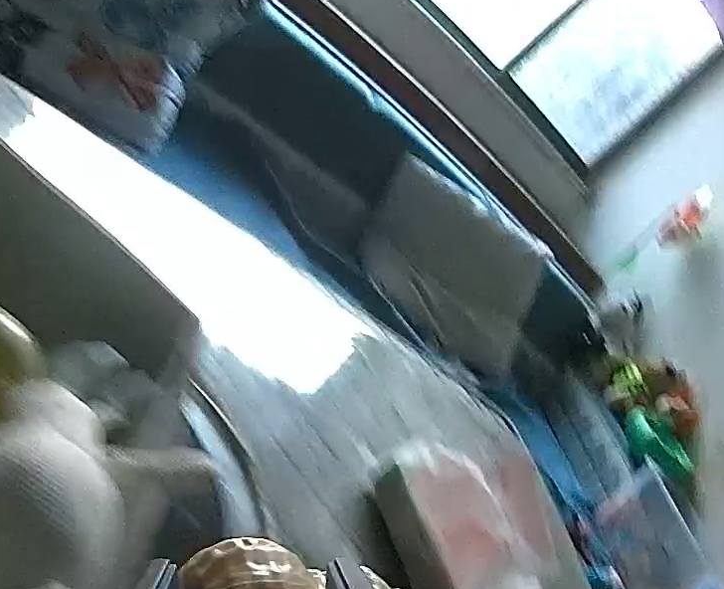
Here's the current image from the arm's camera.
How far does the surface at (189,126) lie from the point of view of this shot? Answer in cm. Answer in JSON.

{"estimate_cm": 181}

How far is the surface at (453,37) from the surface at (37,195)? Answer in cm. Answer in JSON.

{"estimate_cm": 268}

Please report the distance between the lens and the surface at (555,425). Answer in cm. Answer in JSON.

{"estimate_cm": 242}

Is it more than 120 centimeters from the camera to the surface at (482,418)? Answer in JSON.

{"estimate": false}

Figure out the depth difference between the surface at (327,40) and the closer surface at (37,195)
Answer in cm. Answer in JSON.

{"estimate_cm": 195}

